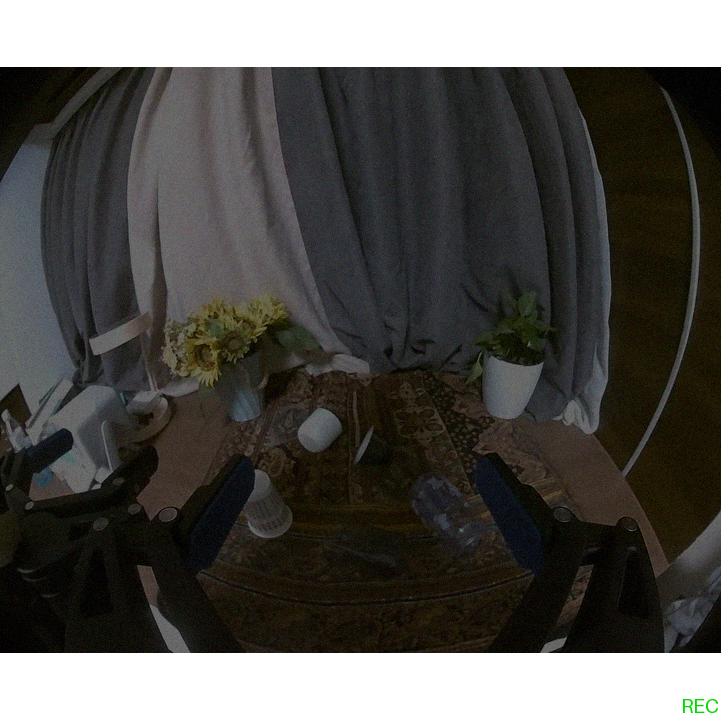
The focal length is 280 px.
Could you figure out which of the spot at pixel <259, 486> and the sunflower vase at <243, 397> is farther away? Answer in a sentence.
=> I think the sunflower vase at <243, 397>.
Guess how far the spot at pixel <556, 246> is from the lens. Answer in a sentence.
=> I'd estimate 39.7 cm.
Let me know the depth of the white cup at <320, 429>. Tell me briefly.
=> Looks like 49.4 cm.
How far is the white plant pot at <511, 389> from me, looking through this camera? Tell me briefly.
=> Around 52.0 cm.
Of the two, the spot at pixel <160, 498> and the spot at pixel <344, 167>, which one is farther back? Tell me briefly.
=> The spot at pixel <344, 167>.
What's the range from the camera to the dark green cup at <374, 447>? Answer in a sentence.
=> It's roughly 45.2 cm from the lens.
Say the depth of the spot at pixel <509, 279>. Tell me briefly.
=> 51.6 cm from the camera.
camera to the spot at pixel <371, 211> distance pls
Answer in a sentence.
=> Its depth is about 48.1 cm.
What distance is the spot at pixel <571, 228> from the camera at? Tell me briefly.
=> About 35.0 cm from the camera.
